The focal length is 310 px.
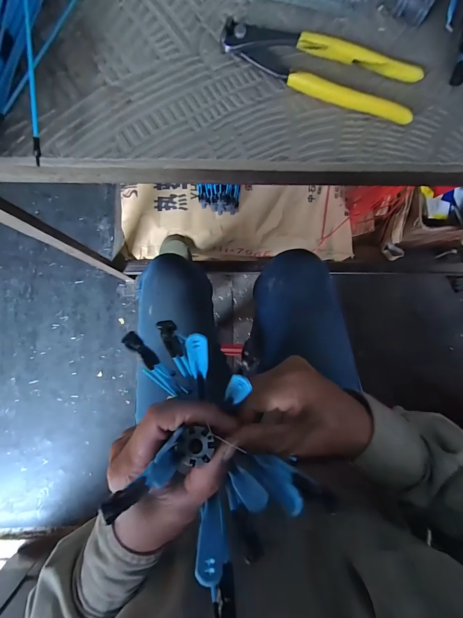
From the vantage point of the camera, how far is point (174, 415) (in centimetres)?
19.4

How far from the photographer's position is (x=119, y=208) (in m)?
0.856

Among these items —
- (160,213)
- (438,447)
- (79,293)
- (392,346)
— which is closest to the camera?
(438,447)

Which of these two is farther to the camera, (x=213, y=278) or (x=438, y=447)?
(x=213, y=278)

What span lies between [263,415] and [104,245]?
900mm

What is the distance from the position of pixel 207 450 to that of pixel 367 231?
2.956 ft

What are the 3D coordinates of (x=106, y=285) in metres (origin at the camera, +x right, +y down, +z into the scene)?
(-0.395, -0.075, 0.973)

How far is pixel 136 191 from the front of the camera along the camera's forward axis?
2.698 feet

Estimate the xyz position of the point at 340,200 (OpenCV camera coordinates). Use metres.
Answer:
(0.301, -0.300, 0.852)

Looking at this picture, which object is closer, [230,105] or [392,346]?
[230,105]

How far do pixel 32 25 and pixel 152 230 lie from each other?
22.72 inches

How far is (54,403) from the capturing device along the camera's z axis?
95.4 cm

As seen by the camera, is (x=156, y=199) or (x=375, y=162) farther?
(x=156, y=199)

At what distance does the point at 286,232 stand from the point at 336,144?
0.599 meters

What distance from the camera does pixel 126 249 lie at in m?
0.866

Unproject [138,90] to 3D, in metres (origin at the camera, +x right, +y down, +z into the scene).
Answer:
(-0.077, -0.180, 0.254)

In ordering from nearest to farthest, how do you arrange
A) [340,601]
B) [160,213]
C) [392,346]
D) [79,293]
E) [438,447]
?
[340,601] → [438,447] → [160,213] → [79,293] → [392,346]

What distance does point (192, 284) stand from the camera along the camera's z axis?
1.590 feet

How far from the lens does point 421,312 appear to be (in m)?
1.035

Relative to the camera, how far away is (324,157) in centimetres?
26.0

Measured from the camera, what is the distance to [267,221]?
0.838 metres

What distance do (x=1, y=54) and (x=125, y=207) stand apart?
62.6cm
